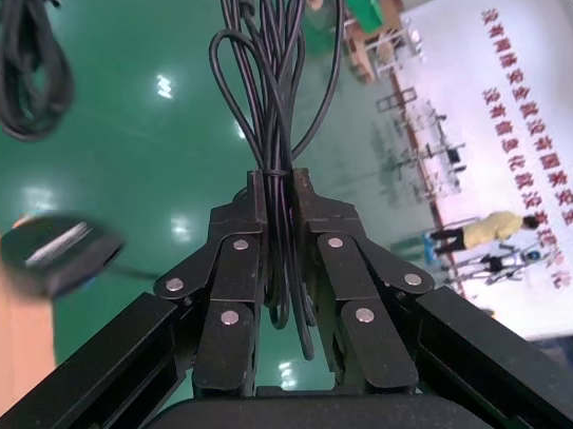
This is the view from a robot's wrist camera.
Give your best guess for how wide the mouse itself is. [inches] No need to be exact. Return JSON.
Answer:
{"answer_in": 4}
